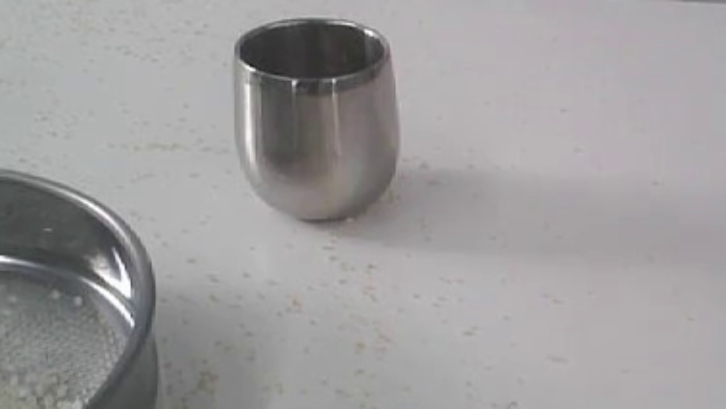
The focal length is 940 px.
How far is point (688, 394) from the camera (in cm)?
36.9
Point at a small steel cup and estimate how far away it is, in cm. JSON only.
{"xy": [317, 133], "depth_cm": 41.6}
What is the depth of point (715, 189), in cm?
49.0
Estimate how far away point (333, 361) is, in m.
0.373
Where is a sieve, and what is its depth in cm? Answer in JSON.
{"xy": [20, 363], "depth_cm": 36.2}
